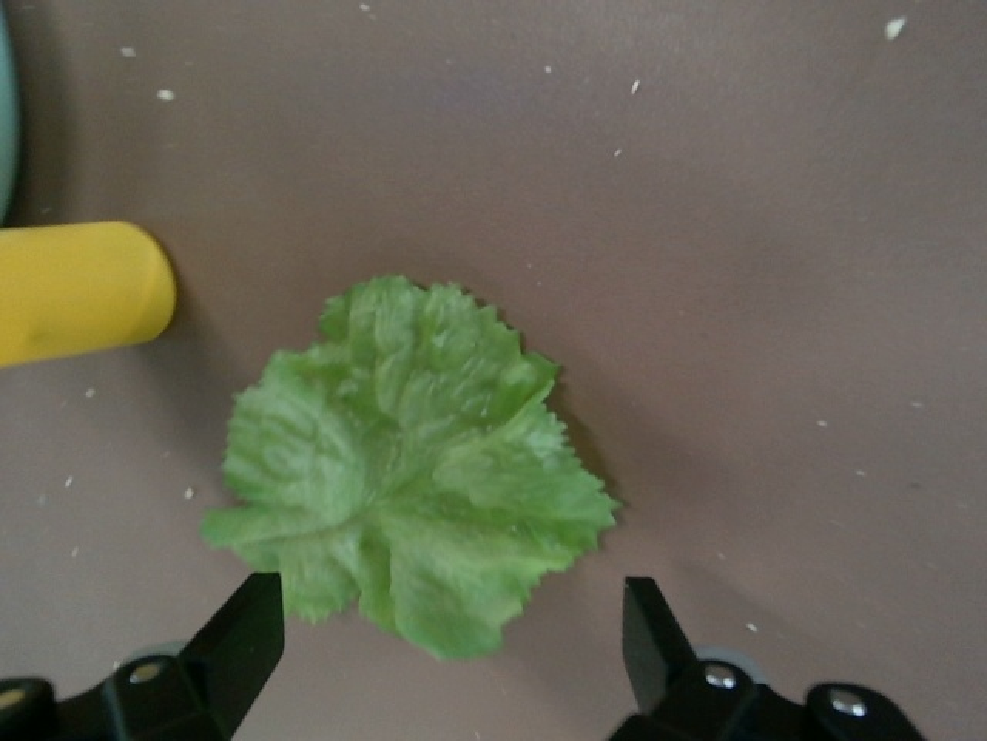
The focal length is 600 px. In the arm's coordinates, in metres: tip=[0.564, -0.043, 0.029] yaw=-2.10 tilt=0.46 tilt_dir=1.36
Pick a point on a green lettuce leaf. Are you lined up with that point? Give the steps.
Green lettuce leaf: pixel (409, 479)
Spot straight below the gripper: (493, 549)
Error right in the image ≈ -0.028 m
Error up in the image ≈ 0.018 m
Image right, in the arm's axes = (cos(yaw), sin(yaw)) = (cos(-2.10), sin(-2.10)) = (-0.505, -0.863)
Image up, in the arm's axes = (-sin(yaw), cos(yaw)) = (0.863, -0.505)
Move = error right × image right + error up × image up = -0.028 × (-0.505, -0.863) + 0.018 × (0.863, -0.505) = (0.030, 0.015) m
New position = tip + move = (0.564, -0.043) + (0.030, 0.015) = (0.594, -0.028) m
Length of the move = √(0.030² + 0.015²) = 0.034 m
Lined up (within 0.02 m)? 0.034 ≥ 0.02, so no
